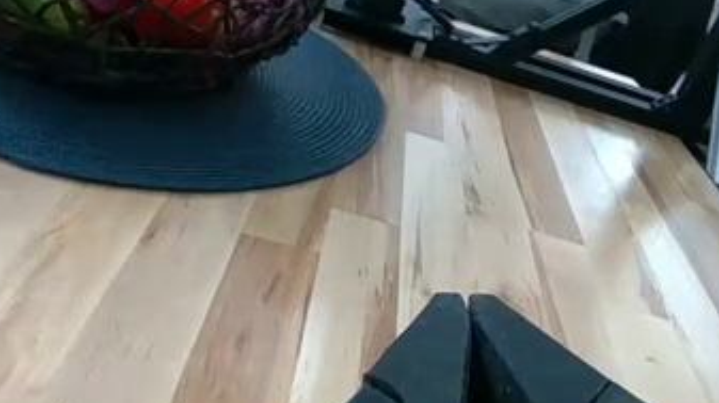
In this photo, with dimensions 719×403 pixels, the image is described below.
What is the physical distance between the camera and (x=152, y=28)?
41.3cm

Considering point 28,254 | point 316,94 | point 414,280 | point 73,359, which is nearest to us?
point 73,359

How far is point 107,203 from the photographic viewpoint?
0.358m

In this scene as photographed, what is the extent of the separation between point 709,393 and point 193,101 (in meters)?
0.369

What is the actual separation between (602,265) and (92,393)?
32.5 cm

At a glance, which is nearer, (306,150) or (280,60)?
(306,150)

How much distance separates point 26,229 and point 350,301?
0.153 m

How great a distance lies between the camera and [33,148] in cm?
38.0

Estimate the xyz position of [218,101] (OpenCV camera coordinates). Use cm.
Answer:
(-9.7, -7.0, 49.1)

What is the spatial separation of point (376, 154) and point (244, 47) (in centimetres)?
11.5

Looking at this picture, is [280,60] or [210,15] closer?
[210,15]

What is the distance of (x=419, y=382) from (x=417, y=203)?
0.379 m

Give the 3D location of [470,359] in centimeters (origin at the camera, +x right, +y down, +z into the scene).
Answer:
(1.4, 1.9, 8.4)

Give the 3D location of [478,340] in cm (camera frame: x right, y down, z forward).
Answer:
(1.5, 1.8, 8.7)

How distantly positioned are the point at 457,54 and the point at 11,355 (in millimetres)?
556

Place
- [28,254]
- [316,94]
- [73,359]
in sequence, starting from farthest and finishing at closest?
[316,94] > [28,254] > [73,359]

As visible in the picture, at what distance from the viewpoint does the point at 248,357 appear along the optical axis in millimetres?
295

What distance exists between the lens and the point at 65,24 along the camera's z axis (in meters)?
0.401

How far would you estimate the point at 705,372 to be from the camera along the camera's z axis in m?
0.381

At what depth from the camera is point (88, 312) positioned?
292mm

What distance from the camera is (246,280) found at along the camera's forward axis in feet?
1.106

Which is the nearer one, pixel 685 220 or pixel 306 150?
pixel 306 150

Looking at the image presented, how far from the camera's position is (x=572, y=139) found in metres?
0.641
